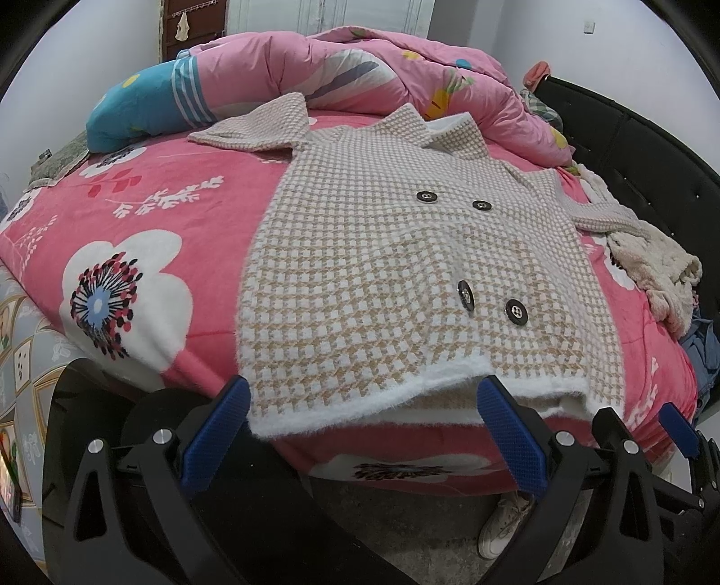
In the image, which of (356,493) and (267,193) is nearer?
(267,193)

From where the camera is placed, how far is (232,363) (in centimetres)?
19.2

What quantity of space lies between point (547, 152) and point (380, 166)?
0.666m

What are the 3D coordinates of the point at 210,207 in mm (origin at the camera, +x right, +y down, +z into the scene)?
(-184, -114, 292)

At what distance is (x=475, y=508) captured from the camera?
1.678 ft

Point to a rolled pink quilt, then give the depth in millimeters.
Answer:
[360, 81], 569 millimeters

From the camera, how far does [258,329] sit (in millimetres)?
195

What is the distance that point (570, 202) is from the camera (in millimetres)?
470

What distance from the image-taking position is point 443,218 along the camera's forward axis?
0.298 meters

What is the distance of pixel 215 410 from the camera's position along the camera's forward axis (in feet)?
0.258

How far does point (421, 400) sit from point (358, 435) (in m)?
0.059

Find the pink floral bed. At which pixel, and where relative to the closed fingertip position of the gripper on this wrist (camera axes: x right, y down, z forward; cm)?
(134, 216), offset (-30.6, -14.9, 14.0)

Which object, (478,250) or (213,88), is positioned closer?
(478,250)

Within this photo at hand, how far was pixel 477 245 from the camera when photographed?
27.8 centimetres

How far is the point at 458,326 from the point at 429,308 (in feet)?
0.088

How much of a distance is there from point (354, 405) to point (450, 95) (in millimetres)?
816

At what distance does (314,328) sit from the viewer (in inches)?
7.95

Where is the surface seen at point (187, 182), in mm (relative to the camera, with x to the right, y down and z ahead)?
(-261, -179, 333)

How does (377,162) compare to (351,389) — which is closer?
(351,389)
